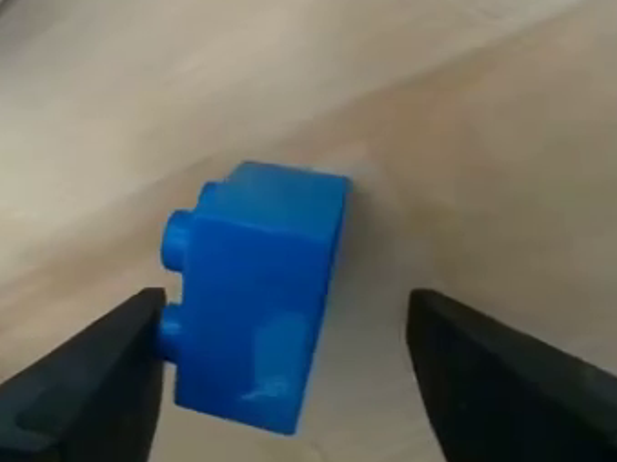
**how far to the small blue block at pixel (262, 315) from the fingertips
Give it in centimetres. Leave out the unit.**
3.0

